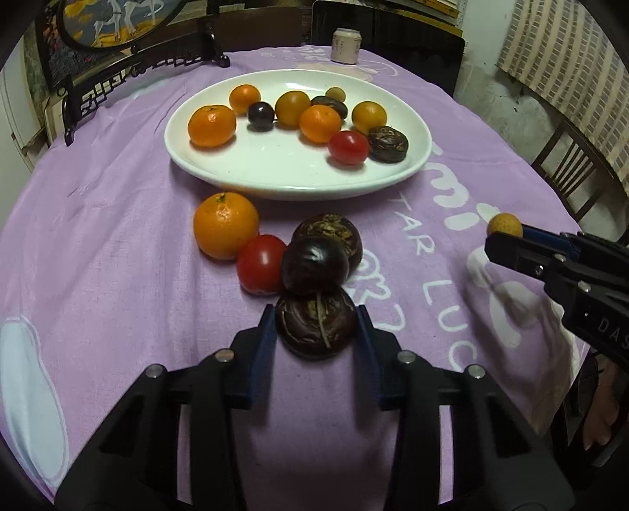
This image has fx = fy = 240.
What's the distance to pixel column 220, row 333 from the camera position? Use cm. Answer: 11.7 cm
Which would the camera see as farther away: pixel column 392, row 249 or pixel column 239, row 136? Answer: pixel column 239, row 136
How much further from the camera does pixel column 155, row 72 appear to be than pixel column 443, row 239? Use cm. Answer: 16.7 cm
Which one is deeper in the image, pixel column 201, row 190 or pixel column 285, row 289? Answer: pixel column 201, row 190
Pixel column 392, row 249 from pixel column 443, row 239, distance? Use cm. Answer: 4.8 cm
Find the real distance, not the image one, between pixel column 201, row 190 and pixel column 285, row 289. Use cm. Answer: 10.9 cm
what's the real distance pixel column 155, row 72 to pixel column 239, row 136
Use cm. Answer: 42.0 cm
